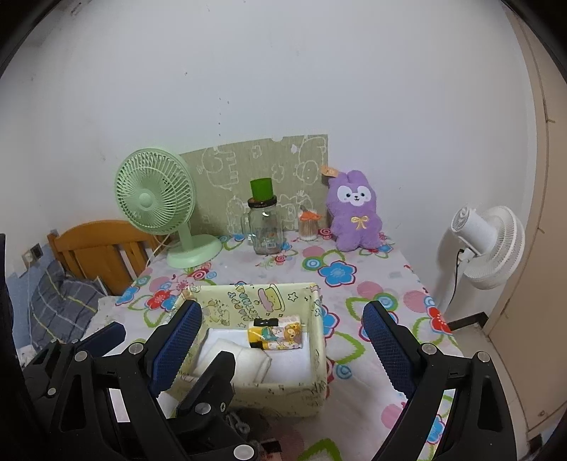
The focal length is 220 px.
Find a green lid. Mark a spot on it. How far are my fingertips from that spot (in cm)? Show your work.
Where the fingertips would meet: at (283, 303), depth ~ 12.9 cm
Green lid: at (262, 191), depth ~ 49.7 cm
Forward = object depth - fingertip depth = 49.7 - 12.9 = 36.8 cm
Right of the fingertips ~ -4.6 cm
Down from the fingertips ~ -15.7 cm
Straight-line distance = sqrt(forward**2 + right**2 + down**2) = sqrt(36.8**2 + (-4.6)**2 + (-15.7)**2) = 40.3 cm
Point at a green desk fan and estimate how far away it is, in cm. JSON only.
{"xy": [154, 189], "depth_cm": 39.9}
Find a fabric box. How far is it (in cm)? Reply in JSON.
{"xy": [229, 306], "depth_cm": 30.6}
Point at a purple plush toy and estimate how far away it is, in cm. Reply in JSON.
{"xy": [351, 199], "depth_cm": 52.3}
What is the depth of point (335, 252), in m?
0.53
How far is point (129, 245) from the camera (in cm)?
70.6
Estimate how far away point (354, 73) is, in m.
0.45
